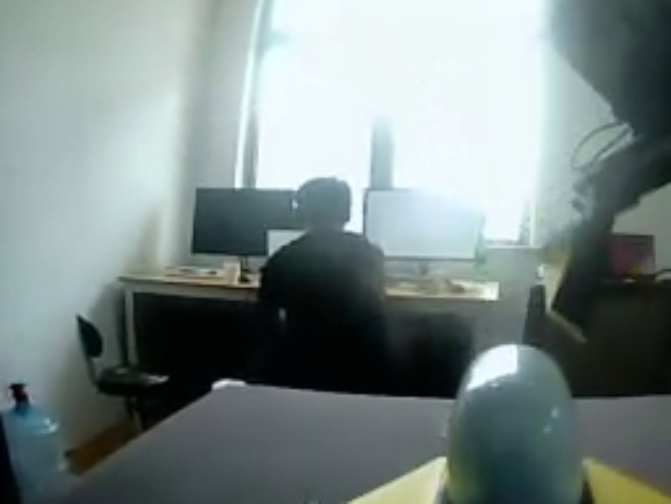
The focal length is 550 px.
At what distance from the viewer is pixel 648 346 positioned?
3.732ft

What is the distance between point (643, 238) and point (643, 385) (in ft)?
4.252

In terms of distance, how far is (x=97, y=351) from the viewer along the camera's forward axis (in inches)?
70.29

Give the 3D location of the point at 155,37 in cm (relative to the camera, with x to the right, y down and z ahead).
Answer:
(-99.7, -106.2, 260.0)

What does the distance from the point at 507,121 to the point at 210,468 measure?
8.222 feet

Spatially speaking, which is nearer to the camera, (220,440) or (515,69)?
(220,440)

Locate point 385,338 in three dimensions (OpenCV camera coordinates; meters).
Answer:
(0.148, 0.263, 1.675)

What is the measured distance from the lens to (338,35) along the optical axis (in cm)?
287.8

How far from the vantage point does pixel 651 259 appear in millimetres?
2206

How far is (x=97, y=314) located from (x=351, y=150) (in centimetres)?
151.7

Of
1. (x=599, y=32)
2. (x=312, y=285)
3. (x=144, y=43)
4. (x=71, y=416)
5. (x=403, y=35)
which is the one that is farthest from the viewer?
(x=403, y=35)

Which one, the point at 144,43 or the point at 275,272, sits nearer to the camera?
the point at 275,272

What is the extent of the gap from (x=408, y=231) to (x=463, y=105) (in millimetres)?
759

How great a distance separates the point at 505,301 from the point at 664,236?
35.30 inches

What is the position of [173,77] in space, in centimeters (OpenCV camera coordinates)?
(-92.7, -91.3, 280.5)

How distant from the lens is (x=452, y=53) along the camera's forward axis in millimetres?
2686

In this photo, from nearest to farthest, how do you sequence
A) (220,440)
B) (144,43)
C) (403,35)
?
(220,440) → (144,43) → (403,35)

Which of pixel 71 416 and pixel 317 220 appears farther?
pixel 71 416

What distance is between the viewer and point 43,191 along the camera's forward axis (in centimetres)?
200.5

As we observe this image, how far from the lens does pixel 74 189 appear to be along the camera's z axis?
7.166 ft

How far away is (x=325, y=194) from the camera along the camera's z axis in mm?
1799

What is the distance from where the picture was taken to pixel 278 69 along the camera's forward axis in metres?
2.996

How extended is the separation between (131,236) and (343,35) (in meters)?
1.518
